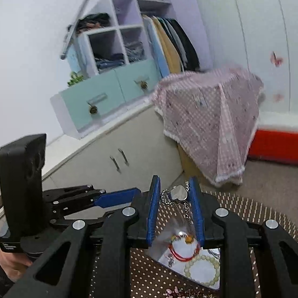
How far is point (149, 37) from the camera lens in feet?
3.469

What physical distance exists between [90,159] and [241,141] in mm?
928

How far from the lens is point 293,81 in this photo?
906 mm

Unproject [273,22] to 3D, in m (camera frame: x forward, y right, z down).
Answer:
(0.742, 0.952, -1.019)

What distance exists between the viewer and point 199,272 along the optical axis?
23.1 centimetres

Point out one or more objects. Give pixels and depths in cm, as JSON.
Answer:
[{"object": "silver heart pendant", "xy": [180, 193], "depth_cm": 11.7}, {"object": "tin", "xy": [159, 246], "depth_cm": 27.4}]

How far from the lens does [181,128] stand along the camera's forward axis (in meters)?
1.125

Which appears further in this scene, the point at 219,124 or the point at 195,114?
the point at 195,114

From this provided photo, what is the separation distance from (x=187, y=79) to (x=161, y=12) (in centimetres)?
90.8

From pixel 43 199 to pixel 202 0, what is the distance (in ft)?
5.723

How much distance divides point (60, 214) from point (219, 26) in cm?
164.6

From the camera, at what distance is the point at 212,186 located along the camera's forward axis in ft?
4.086

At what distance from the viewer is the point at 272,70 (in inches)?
39.33

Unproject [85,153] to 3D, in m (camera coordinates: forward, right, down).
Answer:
(0.811, -0.326, 0.025)

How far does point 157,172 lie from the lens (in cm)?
121.7

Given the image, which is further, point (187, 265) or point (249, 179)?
point (249, 179)

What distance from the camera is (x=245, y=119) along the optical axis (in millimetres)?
1019

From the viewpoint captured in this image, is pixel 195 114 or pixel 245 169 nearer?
pixel 195 114
